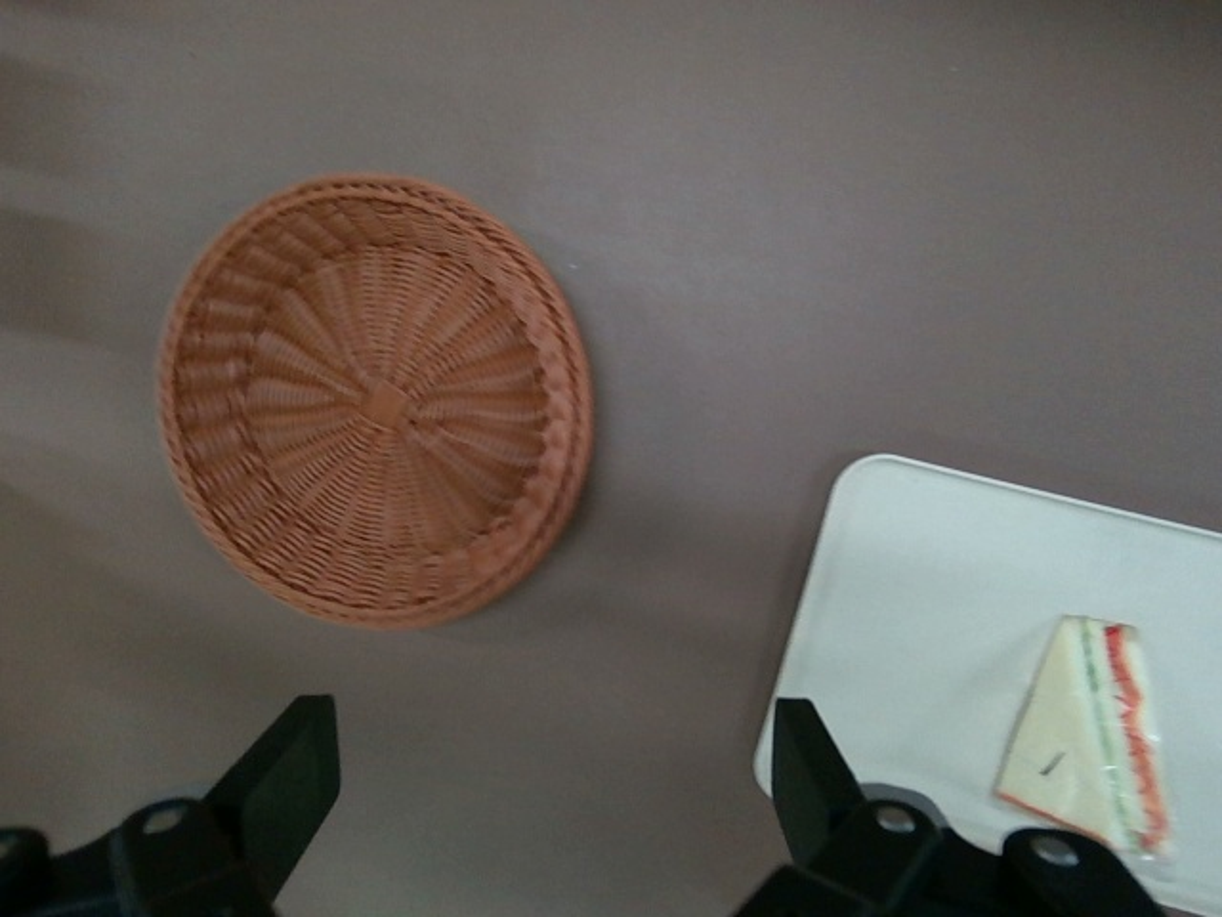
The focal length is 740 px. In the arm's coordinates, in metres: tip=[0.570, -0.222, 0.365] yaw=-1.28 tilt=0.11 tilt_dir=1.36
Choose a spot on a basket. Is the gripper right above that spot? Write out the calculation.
Basket: pixel (375, 381)
Going straight down, the gripper lands at: (646, 485)
Offset right in the image ≈ -0.187 m
Offset up in the image ≈ 0.075 m
Image right, in the arm's axes = (cos(yaw), sin(yaw)) = (cos(-1.28), sin(-1.28)) = (0.287, -0.958)
Image up, in the arm's axes = (-sin(yaw), cos(yaw)) = (0.958, 0.287)
Move = offset right * image right + offset up * image up = -0.187 * (0.287, -0.958) + 0.075 * (0.958, 0.287) = (0.018, 0.201) m
New position = tip + move = (0.570, -0.222) + (0.018, 0.201) = (0.588, -0.021) m
Distance to move = sqrt(0.018^2 + 0.201^2) = 0.202 m
Lined up (within 0.02 m)? 0.202 >= 0.02, so no
